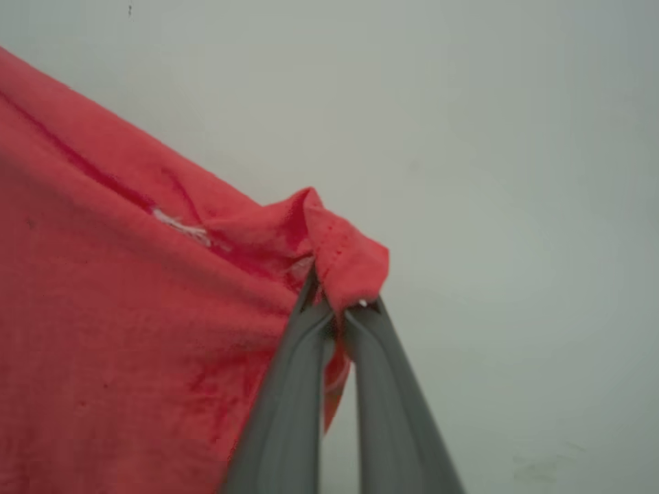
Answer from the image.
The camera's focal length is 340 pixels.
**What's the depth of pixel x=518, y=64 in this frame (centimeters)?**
~34.1 cm

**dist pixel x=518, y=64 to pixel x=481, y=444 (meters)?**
~0.464 m

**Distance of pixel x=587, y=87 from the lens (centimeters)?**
~33.7 cm

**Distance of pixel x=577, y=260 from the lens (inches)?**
~14.2 in

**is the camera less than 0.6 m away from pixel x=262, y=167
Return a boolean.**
True

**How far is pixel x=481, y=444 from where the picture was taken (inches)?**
~17.3 in

